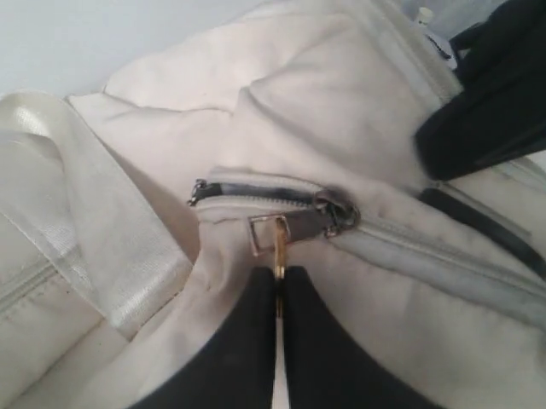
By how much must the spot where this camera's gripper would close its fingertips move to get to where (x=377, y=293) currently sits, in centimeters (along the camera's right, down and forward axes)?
(3.0, 0.0, 0.5)

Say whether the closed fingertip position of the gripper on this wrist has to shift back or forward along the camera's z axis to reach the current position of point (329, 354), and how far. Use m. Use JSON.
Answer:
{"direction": "back", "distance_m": 0.045}

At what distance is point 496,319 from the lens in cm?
12.5

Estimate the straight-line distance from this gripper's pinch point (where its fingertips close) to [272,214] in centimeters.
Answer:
2.4

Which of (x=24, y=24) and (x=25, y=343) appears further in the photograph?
(x=24, y=24)

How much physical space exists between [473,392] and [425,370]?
1.5cm

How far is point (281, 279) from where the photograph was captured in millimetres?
107

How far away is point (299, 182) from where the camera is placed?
0.418 feet

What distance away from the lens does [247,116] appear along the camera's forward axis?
0.145m

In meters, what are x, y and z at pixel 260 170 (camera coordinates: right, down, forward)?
(-0.004, -0.005, 0.135)

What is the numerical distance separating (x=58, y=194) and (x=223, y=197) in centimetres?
10.8

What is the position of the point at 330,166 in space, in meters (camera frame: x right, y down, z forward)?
(0.019, -0.006, 0.134)

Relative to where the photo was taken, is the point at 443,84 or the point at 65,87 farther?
the point at 65,87

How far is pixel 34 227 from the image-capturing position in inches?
7.34

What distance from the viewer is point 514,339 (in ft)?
0.404

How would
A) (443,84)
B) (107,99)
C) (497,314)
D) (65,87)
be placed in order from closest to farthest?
1. (497,314)
2. (443,84)
3. (107,99)
4. (65,87)

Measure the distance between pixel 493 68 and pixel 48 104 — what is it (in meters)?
0.194

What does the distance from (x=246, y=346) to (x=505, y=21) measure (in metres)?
0.158

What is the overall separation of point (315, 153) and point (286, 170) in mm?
11

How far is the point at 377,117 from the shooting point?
0.512 ft

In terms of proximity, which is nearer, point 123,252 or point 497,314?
point 497,314

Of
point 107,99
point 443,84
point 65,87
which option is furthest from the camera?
point 65,87

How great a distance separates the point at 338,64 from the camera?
0.157 m

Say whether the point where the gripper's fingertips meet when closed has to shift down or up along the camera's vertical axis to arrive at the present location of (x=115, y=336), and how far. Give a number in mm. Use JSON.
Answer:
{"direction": "down", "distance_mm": 33}

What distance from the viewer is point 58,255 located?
0.185 m

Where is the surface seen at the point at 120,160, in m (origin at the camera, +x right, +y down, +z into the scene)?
(-0.067, -0.011, 0.186)

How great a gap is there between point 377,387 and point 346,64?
121 millimetres
